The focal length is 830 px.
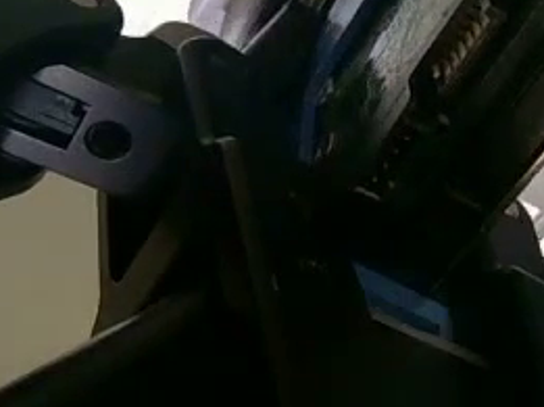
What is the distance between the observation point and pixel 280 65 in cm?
13.8

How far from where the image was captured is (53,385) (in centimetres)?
7.2

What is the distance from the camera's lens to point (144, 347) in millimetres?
80

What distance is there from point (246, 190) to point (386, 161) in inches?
0.98

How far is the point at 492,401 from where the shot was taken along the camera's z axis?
0.306 ft

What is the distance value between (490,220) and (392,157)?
1.5cm

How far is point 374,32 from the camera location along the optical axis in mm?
125

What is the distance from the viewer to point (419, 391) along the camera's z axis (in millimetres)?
90

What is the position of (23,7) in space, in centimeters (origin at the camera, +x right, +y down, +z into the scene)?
(-3.0, -2.4, 10.0)

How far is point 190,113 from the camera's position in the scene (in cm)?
11.0

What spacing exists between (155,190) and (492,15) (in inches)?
1.98

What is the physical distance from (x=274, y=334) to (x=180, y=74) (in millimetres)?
52

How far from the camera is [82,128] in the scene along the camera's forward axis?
10.7 centimetres

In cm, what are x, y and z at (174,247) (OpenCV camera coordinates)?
(-1.1, 0.5, 9.7)

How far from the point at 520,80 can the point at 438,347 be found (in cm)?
3.4

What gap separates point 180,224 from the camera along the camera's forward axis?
0.099 m

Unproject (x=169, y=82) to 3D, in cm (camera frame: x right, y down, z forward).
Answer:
(-1.4, -1.7, 11.4)
